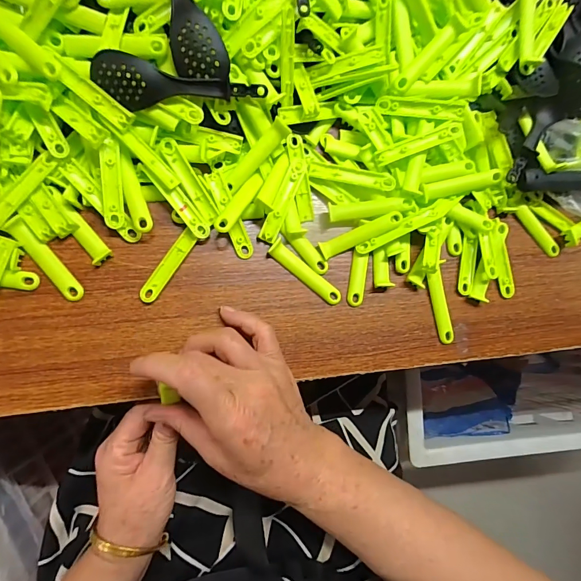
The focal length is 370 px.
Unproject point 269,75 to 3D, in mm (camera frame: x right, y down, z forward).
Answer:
(-18, -176, 299)

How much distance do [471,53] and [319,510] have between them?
403 mm

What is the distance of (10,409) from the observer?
0.273 metres

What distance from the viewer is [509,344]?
1.133 ft

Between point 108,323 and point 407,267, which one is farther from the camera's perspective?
point 407,267

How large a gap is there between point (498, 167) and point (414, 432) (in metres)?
0.371

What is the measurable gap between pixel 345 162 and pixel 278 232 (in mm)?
92

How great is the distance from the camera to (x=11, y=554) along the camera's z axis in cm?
47.0

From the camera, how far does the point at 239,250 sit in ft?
1.029

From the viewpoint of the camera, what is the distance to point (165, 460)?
302mm

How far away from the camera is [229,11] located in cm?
27.5

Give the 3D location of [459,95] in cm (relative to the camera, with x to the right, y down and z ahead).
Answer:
(14.6, -16.8, 31.6)

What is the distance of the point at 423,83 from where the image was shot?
0.318 metres

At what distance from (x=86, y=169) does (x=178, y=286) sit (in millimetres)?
115

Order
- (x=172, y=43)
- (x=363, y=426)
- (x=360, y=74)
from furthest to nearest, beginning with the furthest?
(x=363, y=426)
(x=360, y=74)
(x=172, y=43)

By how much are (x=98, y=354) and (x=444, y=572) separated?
30.3 cm

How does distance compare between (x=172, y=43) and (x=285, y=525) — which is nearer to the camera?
(x=172, y=43)

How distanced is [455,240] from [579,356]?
0.774 m

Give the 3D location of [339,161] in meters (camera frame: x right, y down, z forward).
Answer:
(0.045, -0.117, 0.333)

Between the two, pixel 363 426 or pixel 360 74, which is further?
pixel 363 426

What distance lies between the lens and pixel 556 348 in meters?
0.353

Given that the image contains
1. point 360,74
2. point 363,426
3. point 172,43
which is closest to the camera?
point 172,43

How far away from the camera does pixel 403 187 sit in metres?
0.319
